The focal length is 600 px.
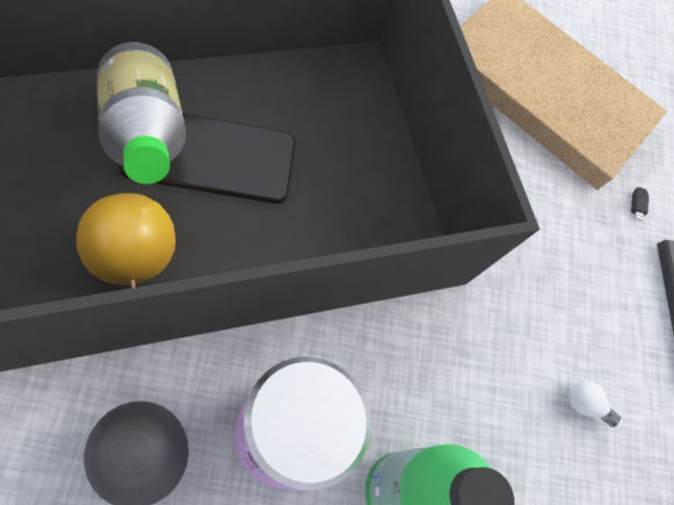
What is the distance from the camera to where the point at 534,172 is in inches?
22.49

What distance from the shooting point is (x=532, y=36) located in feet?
1.97

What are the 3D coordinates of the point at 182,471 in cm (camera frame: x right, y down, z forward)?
(-10.0, 14.1, 37.8)

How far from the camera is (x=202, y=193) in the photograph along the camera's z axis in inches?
19.32

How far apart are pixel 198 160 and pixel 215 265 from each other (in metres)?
0.09

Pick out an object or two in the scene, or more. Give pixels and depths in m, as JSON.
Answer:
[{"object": "phone", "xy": [232, 160], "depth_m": 0.498}, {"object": "ball", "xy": [136, 455], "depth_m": 0.353}, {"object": "plug", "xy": [640, 203], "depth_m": 0.573}, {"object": "can", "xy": [303, 425], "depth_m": 0.338}]

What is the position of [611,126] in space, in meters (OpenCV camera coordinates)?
(0.254, -0.117, 0.578)

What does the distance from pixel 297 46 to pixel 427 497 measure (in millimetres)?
407

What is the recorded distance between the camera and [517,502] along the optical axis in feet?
1.51

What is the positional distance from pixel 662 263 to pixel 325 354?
31.9 centimetres

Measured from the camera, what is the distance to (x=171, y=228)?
1.397ft

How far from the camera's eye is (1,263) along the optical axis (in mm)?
436

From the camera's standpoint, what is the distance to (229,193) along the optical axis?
49.0 cm

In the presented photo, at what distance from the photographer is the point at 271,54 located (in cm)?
55.6
